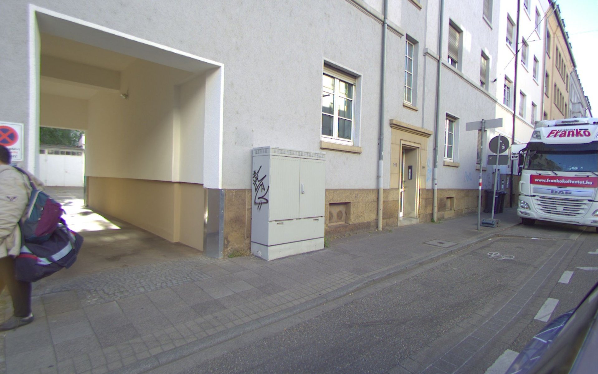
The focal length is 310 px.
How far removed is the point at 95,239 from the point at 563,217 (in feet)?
43.4

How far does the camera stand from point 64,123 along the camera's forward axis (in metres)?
11.9

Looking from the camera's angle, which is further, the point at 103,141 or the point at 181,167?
the point at 103,141

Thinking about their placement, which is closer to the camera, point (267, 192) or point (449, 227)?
point (267, 192)

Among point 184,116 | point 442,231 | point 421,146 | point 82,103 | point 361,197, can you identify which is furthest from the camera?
point 82,103

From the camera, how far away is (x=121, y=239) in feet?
20.6

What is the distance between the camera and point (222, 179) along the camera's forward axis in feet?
16.9

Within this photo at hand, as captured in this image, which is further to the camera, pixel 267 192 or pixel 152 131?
pixel 152 131

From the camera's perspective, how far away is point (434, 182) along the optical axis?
35.4 ft

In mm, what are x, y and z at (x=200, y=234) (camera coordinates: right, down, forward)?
(-2188, 1131, 7175)

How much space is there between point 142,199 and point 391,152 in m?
6.73

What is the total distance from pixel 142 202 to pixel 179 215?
2050 mm

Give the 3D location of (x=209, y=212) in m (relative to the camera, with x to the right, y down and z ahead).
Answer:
(-1.43, 0.48, 5.20)

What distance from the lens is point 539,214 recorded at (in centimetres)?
1047

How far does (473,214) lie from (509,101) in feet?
32.0

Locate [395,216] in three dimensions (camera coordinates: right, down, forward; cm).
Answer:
(291, 92, 898)

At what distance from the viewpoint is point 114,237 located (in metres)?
6.37

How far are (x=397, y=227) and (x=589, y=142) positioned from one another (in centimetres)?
691

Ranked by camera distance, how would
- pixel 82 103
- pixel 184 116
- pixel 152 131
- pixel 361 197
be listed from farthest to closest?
pixel 82 103 > pixel 361 197 > pixel 152 131 > pixel 184 116

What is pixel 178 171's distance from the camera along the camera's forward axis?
6263 mm

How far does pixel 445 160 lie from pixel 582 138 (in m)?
3.97

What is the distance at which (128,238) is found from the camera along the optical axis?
6344mm

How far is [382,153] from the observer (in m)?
8.27
